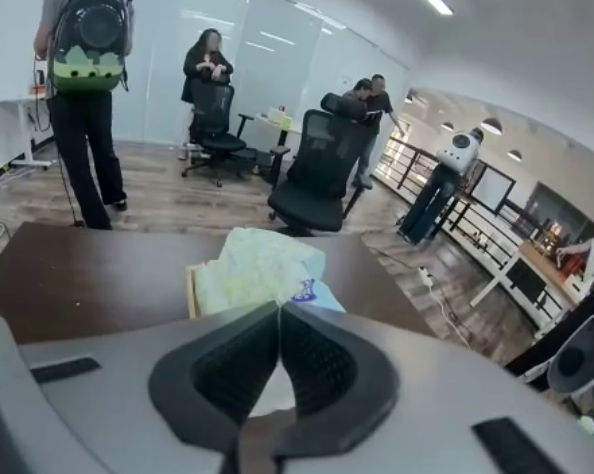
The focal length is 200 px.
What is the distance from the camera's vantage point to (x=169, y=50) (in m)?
1.625

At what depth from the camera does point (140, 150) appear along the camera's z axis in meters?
2.107

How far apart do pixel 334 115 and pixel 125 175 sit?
2.088m

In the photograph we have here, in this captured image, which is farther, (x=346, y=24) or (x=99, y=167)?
(x=346, y=24)

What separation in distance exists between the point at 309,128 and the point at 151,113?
93.04 inches

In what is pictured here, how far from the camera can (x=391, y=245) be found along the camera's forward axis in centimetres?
216.1

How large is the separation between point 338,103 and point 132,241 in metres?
1.494

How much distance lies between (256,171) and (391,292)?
2.472 m

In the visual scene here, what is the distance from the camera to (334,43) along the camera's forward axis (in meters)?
2.206

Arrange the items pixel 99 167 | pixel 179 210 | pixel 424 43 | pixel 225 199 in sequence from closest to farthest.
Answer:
pixel 99 167 → pixel 179 210 → pixel 225 199 → pixel 424 43

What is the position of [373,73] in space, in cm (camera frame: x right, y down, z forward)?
(135.6, -271.6, 268.3)

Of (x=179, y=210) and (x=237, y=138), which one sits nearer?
(x=179, y=210)

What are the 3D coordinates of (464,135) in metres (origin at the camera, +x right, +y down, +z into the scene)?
(1.742, -0.974, 1.606)

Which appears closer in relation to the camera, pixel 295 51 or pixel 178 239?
pixel 178 239

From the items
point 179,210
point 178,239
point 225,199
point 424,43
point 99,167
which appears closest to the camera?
point 178,239

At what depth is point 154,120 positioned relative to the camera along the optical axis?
2.153 meters

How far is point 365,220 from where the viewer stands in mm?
2452

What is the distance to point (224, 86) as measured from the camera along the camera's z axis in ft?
5.806

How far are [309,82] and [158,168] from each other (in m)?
2.448

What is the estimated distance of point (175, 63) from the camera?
177.6cm

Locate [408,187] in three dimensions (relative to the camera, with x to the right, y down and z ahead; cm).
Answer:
(222.7, -91.9, 369.3)

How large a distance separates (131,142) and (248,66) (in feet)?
6.583

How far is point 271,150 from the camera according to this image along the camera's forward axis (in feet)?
3.752
